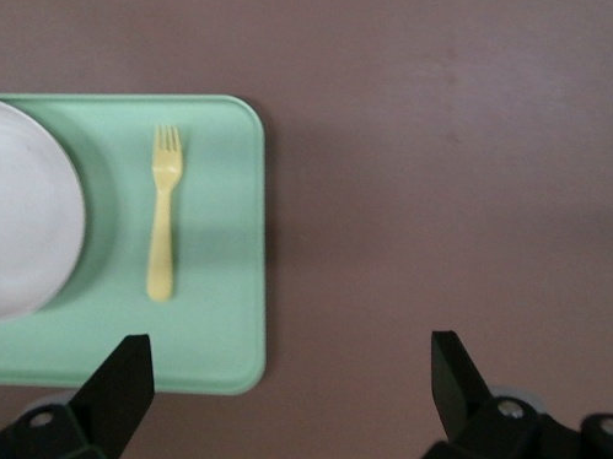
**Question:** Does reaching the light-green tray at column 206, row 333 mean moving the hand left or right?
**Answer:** Left

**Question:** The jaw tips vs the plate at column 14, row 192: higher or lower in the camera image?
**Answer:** Lower

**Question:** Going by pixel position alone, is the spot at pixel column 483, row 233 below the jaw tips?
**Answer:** No

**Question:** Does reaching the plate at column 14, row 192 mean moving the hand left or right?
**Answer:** Left

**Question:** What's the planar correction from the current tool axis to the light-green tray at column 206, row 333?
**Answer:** Left: 9.2 cm, then down: 12.1 cm

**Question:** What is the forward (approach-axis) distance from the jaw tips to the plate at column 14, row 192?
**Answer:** 26.5 cm

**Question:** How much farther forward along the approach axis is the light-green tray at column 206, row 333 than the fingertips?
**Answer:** 25.3 cm

